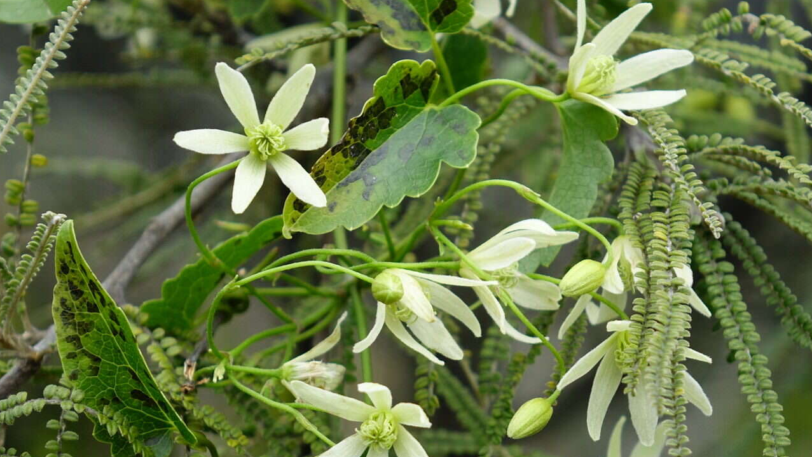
What's your best estimate of how long the white petal located at x=602, y=394 is? [cm] Leave out the unit.
1.5
